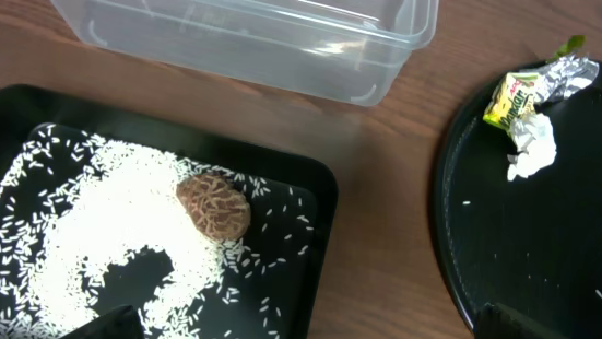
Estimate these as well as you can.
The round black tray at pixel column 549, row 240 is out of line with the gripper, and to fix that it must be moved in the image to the left.
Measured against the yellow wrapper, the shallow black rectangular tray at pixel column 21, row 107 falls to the left in the image.
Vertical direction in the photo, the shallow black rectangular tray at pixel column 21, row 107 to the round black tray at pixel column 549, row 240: down.
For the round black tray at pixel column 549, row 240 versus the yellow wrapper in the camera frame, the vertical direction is down.
